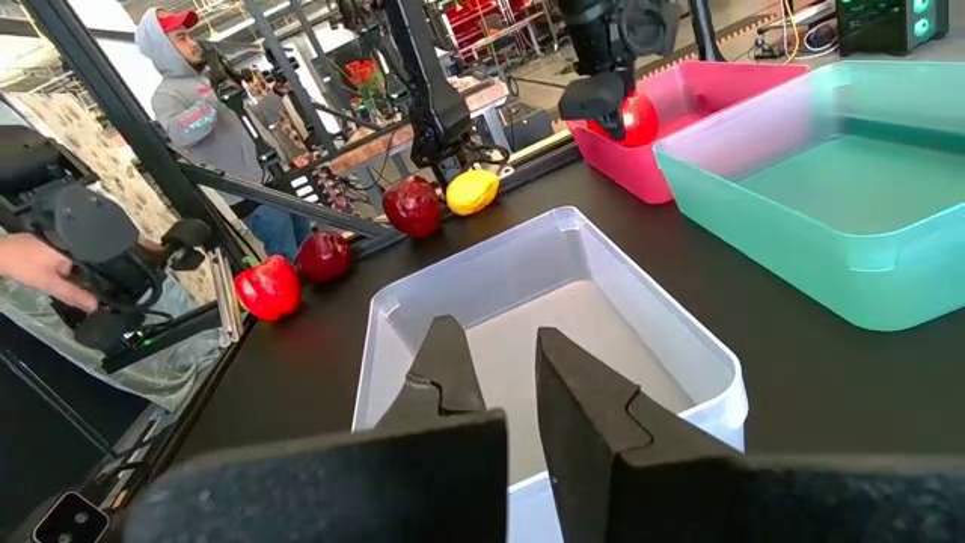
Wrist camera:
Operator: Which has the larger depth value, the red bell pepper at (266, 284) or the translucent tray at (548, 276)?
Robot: red bell pepper
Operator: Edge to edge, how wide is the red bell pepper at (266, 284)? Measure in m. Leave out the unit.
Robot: 0.082
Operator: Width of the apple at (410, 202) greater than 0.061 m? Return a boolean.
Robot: true
